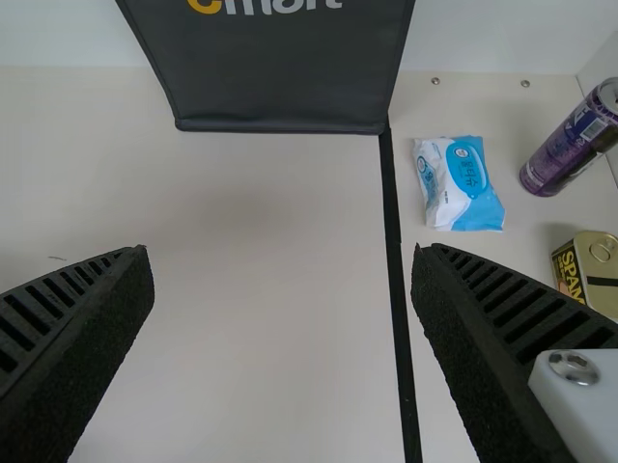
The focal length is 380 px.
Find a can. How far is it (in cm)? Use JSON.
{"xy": [586, 135], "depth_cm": 39.9}
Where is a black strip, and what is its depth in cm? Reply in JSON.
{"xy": [410, 429], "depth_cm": 38.2}
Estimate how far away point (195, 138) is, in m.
0.53
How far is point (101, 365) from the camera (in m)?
0.08
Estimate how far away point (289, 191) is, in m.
0.50
